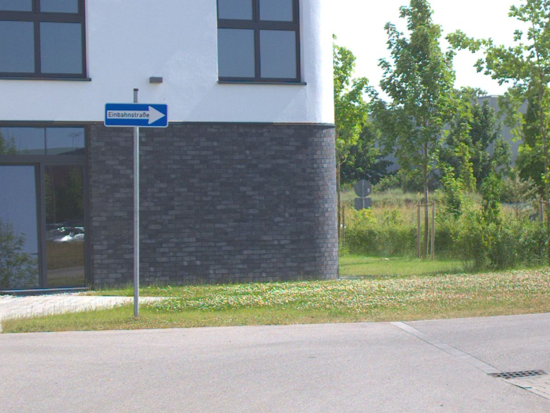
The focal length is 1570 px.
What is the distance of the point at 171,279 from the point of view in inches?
1075

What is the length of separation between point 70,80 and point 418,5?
13.6 meters

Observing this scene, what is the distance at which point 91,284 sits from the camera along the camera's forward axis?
2692 centimetres

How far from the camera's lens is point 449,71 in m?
37.5

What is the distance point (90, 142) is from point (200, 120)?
2002mm

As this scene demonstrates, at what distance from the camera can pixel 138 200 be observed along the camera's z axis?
27119mm

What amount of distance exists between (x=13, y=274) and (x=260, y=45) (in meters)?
6.22

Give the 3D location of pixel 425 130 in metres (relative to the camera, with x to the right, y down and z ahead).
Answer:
(3.60, -1.81, 37.35)

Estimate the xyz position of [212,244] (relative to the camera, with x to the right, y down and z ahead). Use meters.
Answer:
(-1.10, 0.66, 27.69)

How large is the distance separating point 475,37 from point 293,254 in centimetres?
689

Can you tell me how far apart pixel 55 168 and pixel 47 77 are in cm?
154

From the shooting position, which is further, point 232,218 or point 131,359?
point 232,218

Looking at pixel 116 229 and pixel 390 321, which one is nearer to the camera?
pixel 390 321

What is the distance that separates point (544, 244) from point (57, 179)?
30.9ft

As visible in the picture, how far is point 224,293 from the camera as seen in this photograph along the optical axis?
80.4ft

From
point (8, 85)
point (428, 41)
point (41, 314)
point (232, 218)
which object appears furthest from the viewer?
point (428, 41)

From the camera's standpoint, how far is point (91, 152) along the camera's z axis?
88.2ft

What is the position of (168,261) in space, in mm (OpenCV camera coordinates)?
(-1856, 947, 27318)

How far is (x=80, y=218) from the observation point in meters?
27.2

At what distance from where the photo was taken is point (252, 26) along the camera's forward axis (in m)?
28.2

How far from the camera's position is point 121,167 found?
26976 millimetres

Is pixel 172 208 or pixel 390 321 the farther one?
pixel 172 208

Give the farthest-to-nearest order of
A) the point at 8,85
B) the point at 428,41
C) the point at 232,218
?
the point at 428,41 → the point at 232,218 → the point at 8,85
